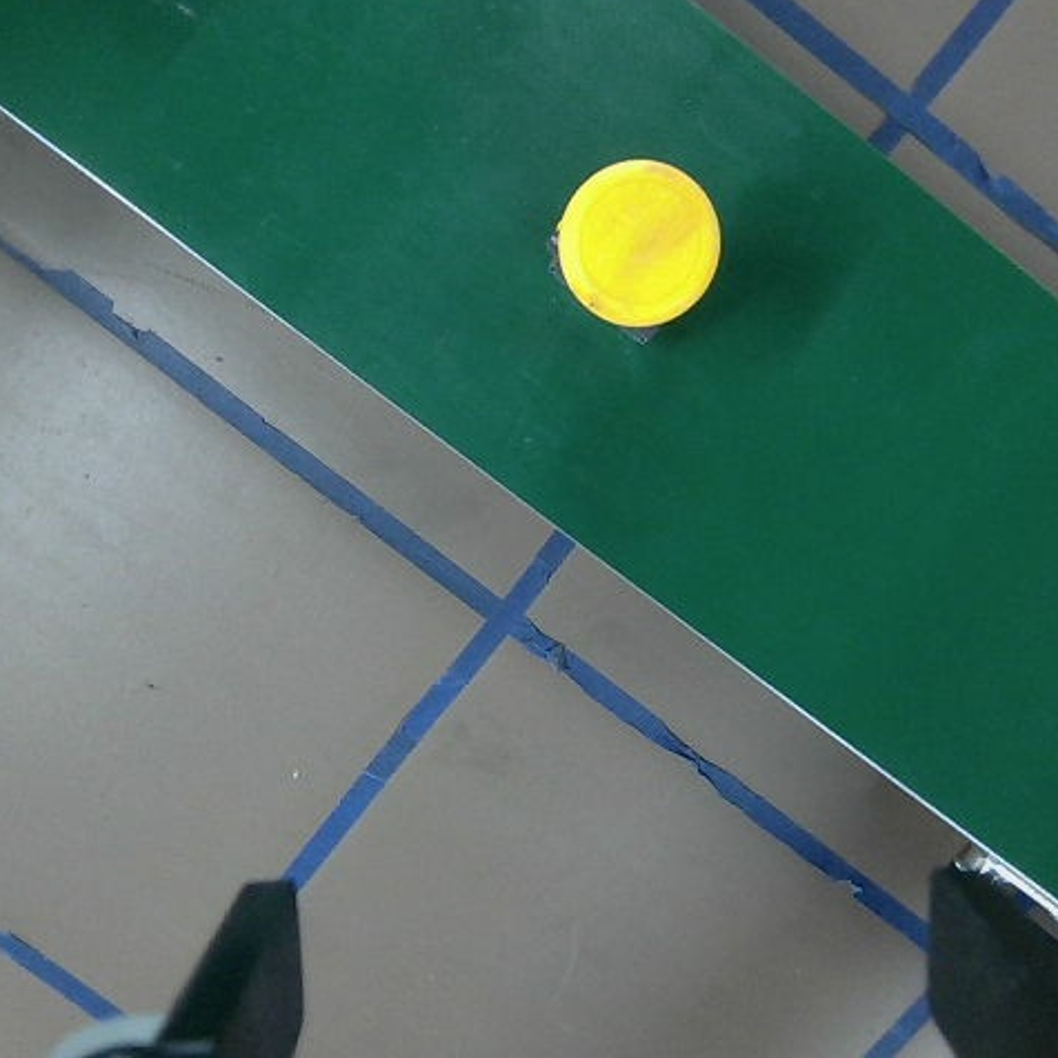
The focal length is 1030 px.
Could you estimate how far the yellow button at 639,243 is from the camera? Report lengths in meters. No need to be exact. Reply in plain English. In this image, the depth of the yellow button at 639,243 is roughly 0.28m.
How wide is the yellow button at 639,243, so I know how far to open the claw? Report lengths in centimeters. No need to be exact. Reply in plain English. To fit around the yellow button at 639,243, the fingers should spread 4cm.
